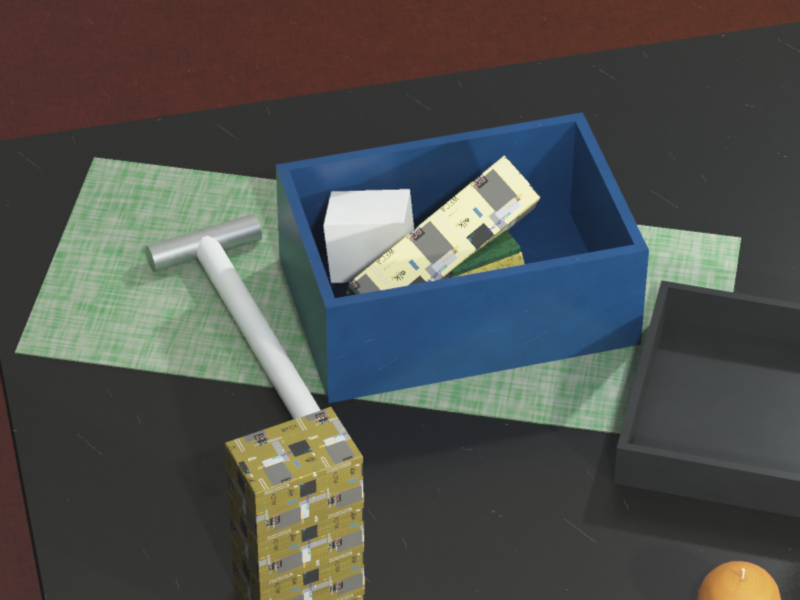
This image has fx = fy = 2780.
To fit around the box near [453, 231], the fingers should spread 0.05 m.
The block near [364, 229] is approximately 0.08 m in width.
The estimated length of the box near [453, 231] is 0.16 m.
